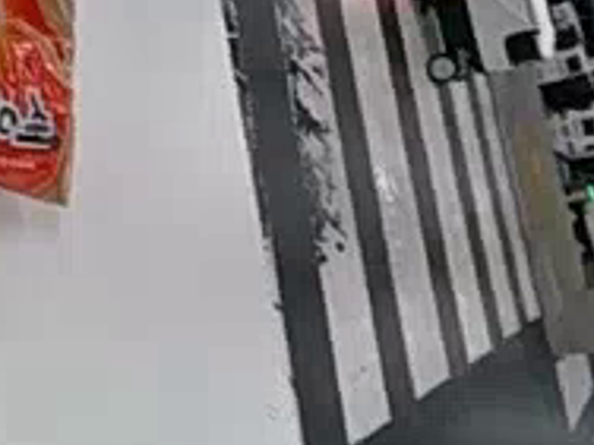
Query: nearer the camera? point [421, 377] or point [241, 77]
Result: Point [241, 77]
Query: Give the depth of point [336, 355] relative to the camera. (in metres) A rough figure will do.
Result: Approx. 2.5 m
Query: Tell me the distance from the viewpoint to point [535, 52]. (in metres) A rough figure will do.
Result: Approx. 4.2 m
Query: What depth does the camera see point [368, 143] at, in metres? A rough figure will do.
Result: Approx. 3.2 m
